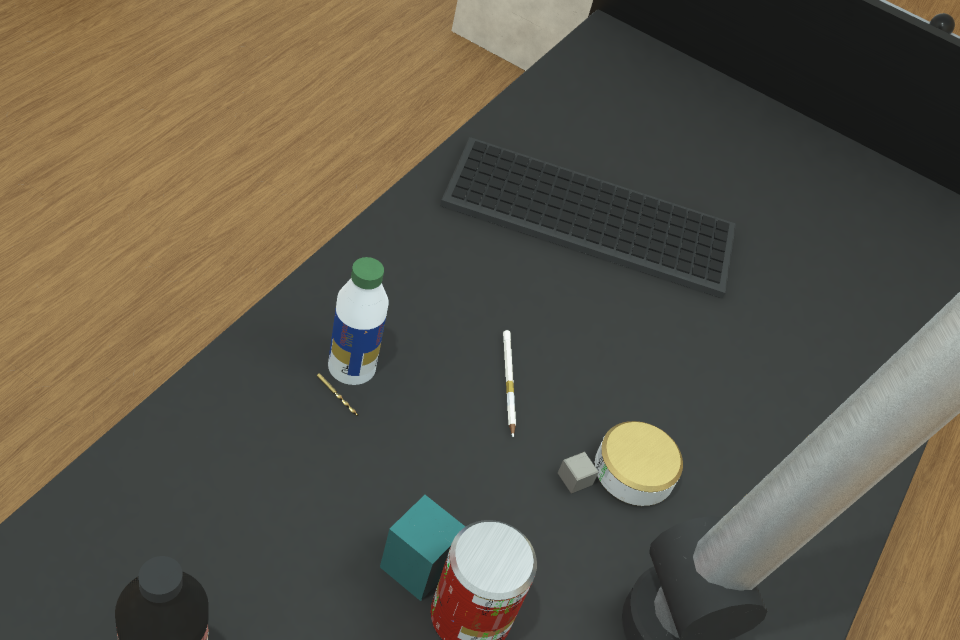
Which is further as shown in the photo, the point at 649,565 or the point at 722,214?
the point at 722,214

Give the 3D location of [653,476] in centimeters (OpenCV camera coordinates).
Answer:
(17.2, 15.5, 109.8)

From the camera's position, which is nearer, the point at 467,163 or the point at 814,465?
the point at 814,465

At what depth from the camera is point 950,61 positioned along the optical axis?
4.808 ft

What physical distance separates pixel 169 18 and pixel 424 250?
1.973 meters

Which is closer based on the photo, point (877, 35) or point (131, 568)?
point (131, 568)

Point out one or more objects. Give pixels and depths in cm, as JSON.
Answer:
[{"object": "can", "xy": [483, 582], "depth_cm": 90.2}, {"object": "block", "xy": [419, 546], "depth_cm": 95.9}]

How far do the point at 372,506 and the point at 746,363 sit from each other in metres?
0.479

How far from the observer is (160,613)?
79.3 cm

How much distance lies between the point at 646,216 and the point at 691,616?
1.962 ft

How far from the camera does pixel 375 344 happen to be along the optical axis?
3.641 ft

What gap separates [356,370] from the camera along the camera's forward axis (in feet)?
3.702

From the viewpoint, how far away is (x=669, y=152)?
1.504 meters

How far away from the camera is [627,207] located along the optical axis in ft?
4.548

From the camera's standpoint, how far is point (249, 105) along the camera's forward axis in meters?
2.793

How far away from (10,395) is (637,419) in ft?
4.618

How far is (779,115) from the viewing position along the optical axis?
5.285 ft

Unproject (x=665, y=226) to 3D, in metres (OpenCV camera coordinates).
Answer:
(0.230, -0.116, 1.376)
